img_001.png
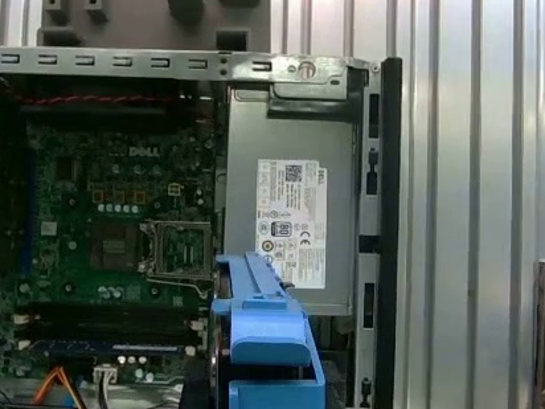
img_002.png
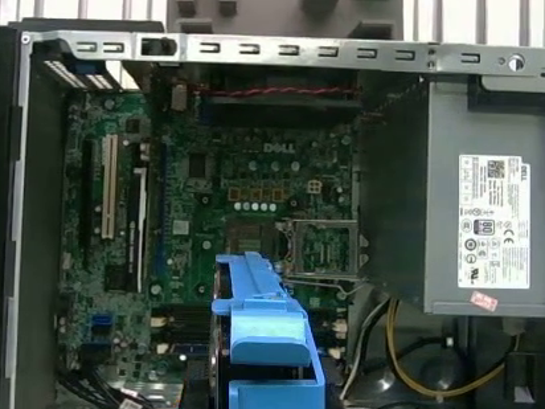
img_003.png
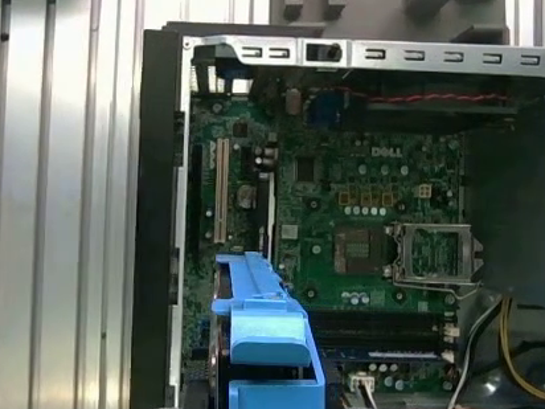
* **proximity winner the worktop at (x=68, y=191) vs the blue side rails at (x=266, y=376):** the blue side rails
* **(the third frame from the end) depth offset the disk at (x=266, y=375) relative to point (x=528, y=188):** -38.4 centimetres
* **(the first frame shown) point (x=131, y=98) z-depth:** 31.0 centimetres
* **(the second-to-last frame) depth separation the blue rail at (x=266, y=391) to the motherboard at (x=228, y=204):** 32.4 centimetres
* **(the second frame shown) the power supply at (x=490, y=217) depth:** 31.9 centimetres
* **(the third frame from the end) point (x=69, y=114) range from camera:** 31.6 centimetres
